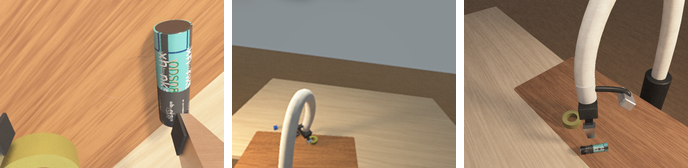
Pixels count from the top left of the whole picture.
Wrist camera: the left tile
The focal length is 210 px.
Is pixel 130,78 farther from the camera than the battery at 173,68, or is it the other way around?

pixel 130,78

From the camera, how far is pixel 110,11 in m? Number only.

0.112

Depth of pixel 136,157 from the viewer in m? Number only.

0.186

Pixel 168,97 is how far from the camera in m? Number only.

0.132

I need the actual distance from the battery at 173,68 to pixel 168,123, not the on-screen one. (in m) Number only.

0.046

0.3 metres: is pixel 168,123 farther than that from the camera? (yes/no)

No

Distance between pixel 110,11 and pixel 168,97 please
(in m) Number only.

0.063

